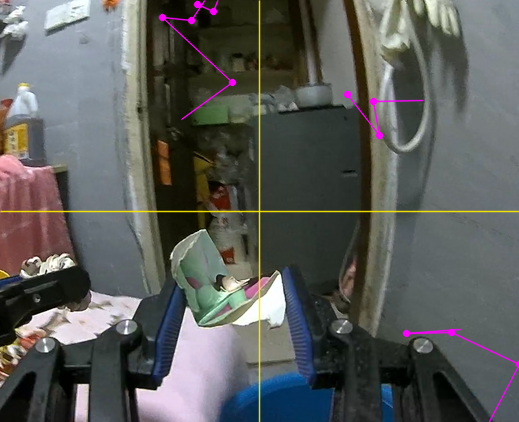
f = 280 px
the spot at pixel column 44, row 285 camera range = 10.1 centimetres
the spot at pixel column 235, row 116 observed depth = 188.9 centimetres
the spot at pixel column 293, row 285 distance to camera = 10.5 centimetres
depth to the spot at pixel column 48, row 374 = 4.7 centimetres
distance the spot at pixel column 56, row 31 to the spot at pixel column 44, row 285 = 91.9 centimetres
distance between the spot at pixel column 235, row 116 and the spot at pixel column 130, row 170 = 132.0 centimetres
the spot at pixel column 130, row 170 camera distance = 70.5 centimetres
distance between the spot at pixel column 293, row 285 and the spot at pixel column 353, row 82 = 135.9 centimetres
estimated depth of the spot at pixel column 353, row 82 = 120.7 centimetres
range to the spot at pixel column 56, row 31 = 56.1 centimetres
